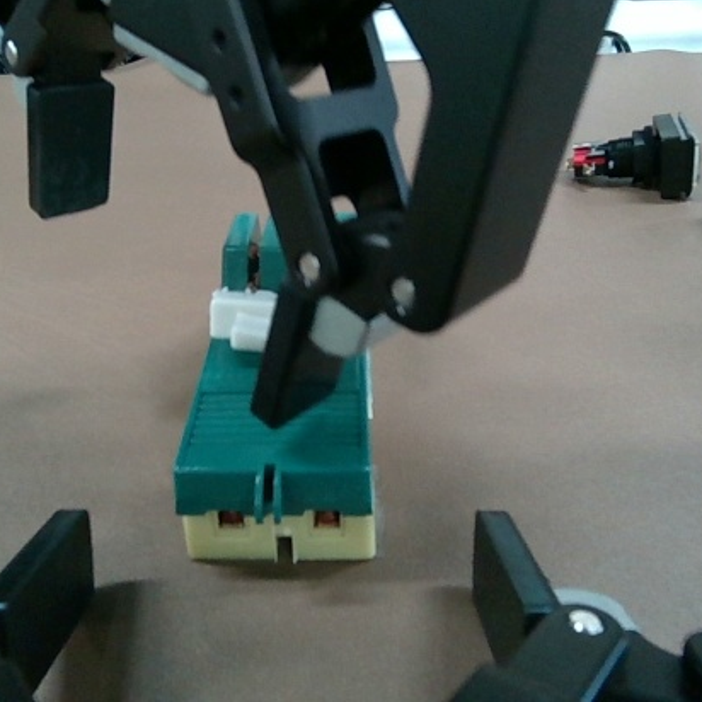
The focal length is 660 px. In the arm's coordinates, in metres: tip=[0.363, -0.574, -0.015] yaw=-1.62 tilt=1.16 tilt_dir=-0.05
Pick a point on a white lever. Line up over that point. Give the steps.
White lever: at (246, 316)
Going straight down, the gripper lands at: (282, 550)
Gap right in the image ≈ -0.007 m
Gap up in the image ≈ 0.027 m
Image right, in the arm's axes = (cos(yaw), sin(yaw)) = (cos(-1.62), sin(-1.62)) = (-0.049, -0.999)
Image up, in the arm's axes = (-sin(yaw), cos(yaw)) = (0.999, -0.049)
Move = gap right × image right + gap up × image up = -0.007 × (-0.049, -0.999) + 0.027 × (0.999, -0.049) = (0.027, 0.006) m
Target = tip + move = (0.363, -0.574) + (0.027, 0.006) = (0.390, -0.568) m
Distance to move = √(0.027² + 0.006²) = 0.028 m
Lined up before moving (within 0.02 m)? 0.028 ≥ 0.02, so no
